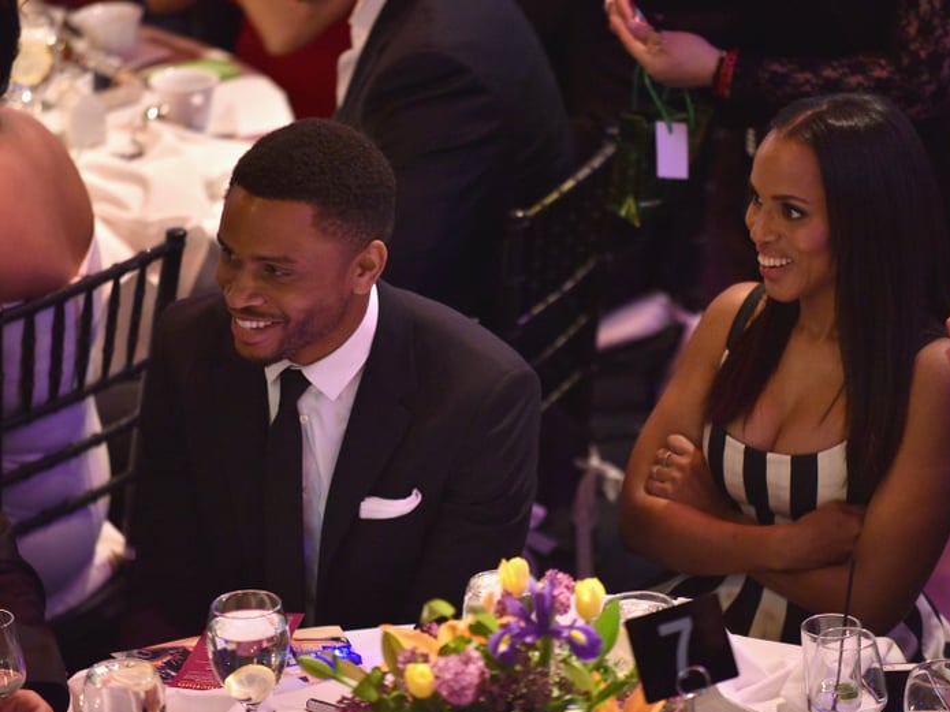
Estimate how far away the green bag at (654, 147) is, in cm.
649.2
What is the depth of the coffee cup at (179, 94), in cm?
835.2
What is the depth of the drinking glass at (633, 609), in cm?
420.3
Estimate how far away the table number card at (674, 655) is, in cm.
340.6
